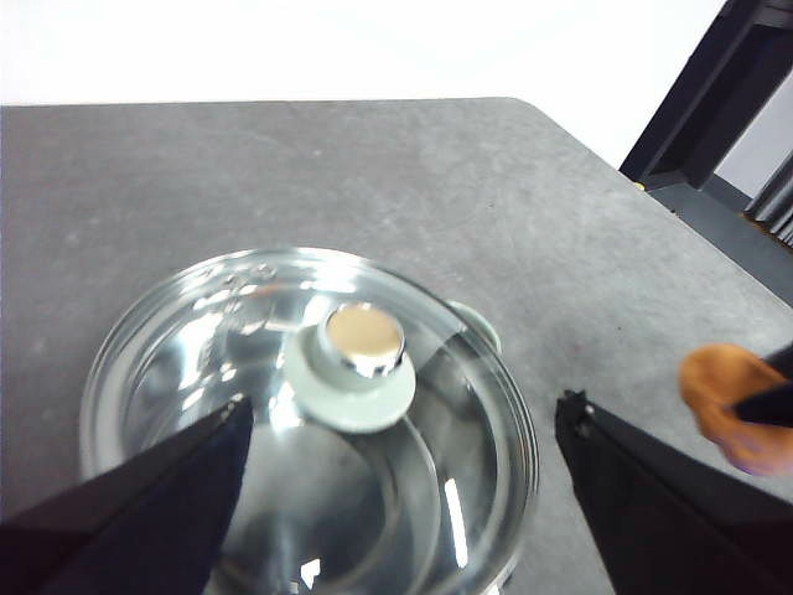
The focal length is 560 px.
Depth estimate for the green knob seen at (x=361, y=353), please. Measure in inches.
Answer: approximately 10.3 inches
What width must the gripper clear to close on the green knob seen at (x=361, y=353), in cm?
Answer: approximately 5.7 centimeters
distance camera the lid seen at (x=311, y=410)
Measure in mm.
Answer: approximately 267 millimeters
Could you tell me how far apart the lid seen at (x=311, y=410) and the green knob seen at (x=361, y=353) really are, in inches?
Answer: approximately 1.4 inches
